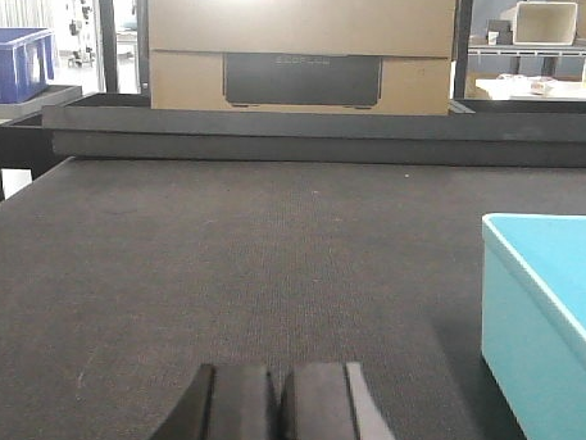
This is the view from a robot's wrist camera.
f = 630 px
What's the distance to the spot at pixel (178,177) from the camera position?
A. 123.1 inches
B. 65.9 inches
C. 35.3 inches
C
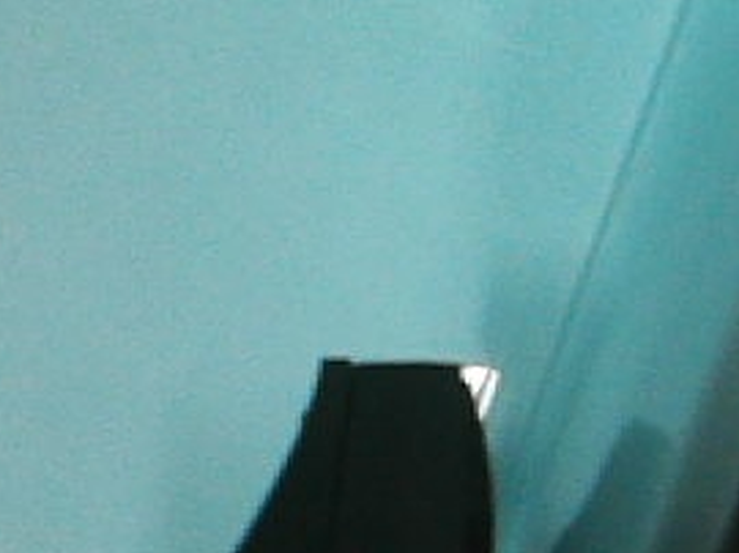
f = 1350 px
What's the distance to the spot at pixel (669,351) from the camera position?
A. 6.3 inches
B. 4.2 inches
B
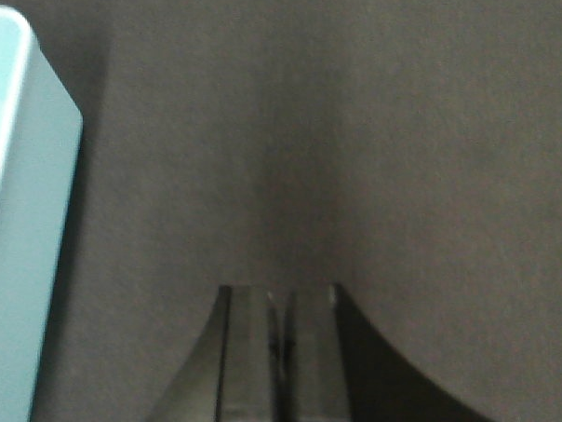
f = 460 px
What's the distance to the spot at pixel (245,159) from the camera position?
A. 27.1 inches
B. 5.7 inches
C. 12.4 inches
C
